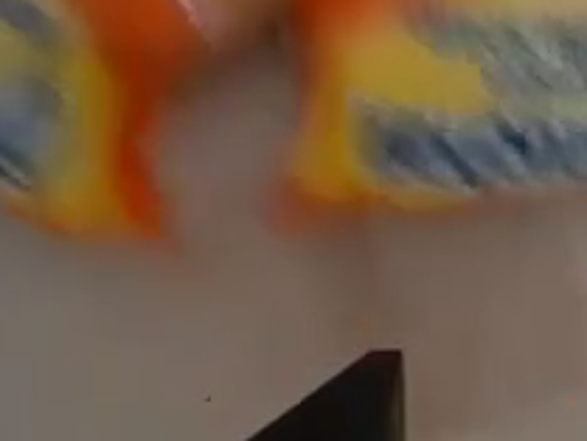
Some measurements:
Give the depth of pixel <366, 71> relative to the camera. Reply in plain English.

The z-distance from the camera to pixel <366, 71> is 183 millimetres.

Given pixel <9, 363> and pixel <327, 433>, return the one farther from the camera. Reply in plain English.

Of pixel <9, 363> and pixel <327, 433>, the one sitting further away is pixel <9, 363>.

What distance separates pixel <63, 242> from the camera? Reply in plain English.

The camera is separated from pixel <63, 242> by 217 millimetres.

How far away from the viewer does pixel <523, 127> sit? Reply in plain English.

The depth of pixel <523, 127> is 190 millimetres.

Depth reading at pixel <411, 355>? Reply in plain English.

The depth of pixel <411, 355> is 221 millimetres.

Pixel <411, 355> from pixel <63, 242>, distance? Reply in plain English.

distance from pixel <411, 355> to pixel <63, 242> is roughly 83 millimetres

